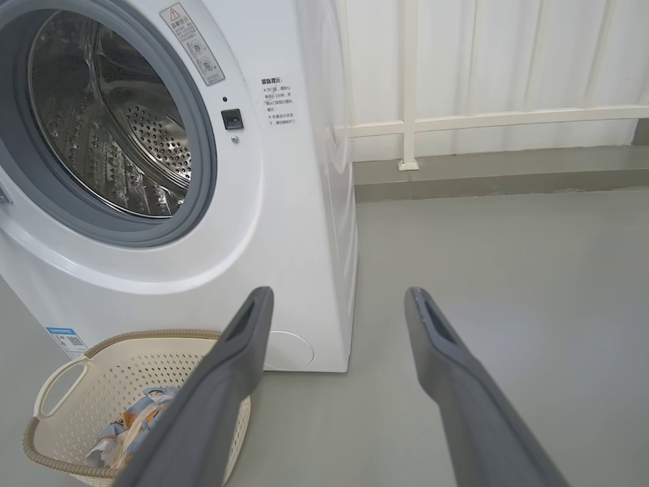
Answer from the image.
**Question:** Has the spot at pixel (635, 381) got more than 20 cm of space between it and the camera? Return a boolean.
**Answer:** true

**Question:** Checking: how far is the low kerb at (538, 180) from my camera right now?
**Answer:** 105.4 cm.

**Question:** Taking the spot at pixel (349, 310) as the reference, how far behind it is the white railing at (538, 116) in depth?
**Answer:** Roughly 37.6 cm.

